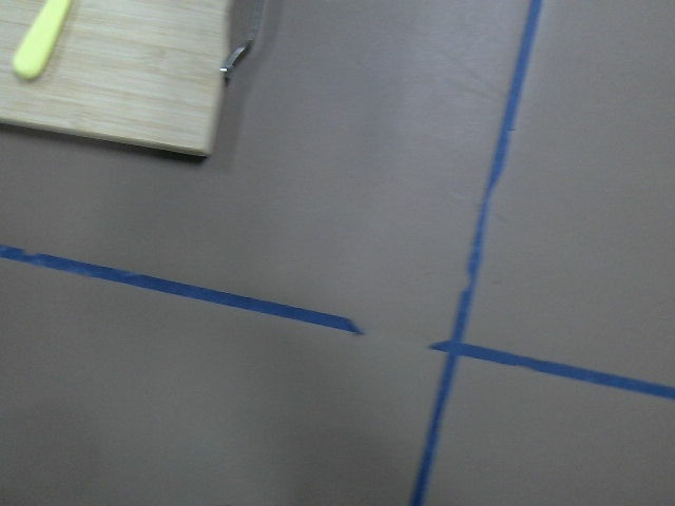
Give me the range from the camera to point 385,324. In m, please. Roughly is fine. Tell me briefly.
It's about 0.39 meters away.
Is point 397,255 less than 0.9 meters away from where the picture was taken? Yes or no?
Yes
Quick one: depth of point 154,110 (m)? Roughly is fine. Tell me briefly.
Roughly 0.37 meters.
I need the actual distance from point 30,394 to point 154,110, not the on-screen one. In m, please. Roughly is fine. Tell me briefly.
roughly 0.24 meters
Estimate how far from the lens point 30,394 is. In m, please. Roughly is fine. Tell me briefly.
0.38 meters or so.
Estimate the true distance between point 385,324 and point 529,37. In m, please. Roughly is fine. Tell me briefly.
Straight line: 0.26 meters.
